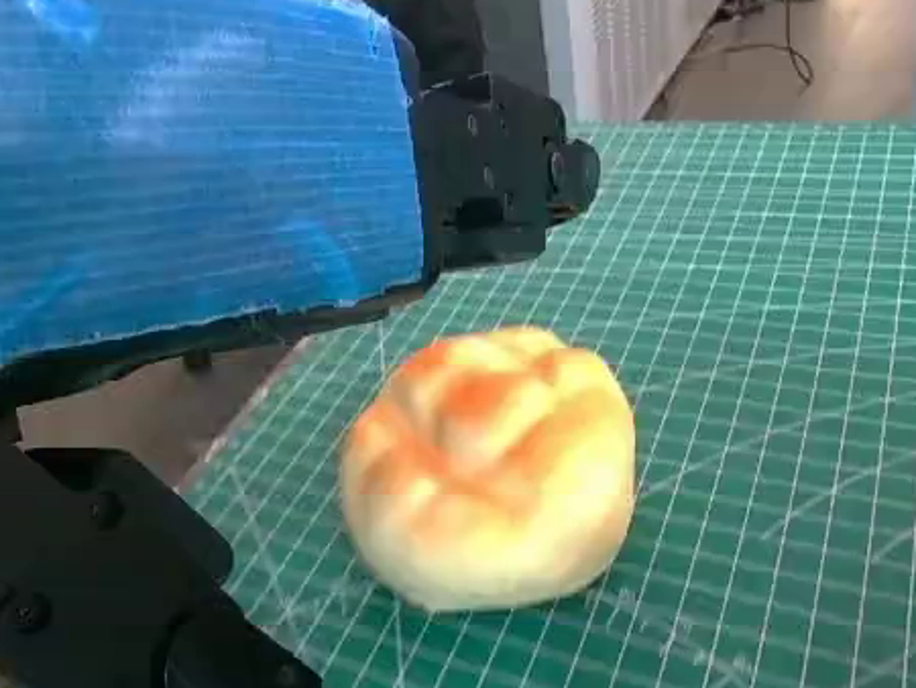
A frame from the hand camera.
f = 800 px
1. In the real world, how wide is the bun? Measure in cm. Answer in a sentence.
Edge to edge, the bun spans 7.5 cm.
2. What's the camera's distance to the bun? Measure in cm. Answer in a sentence.
From the look of it, the bun is 18.6 cm from the camera.
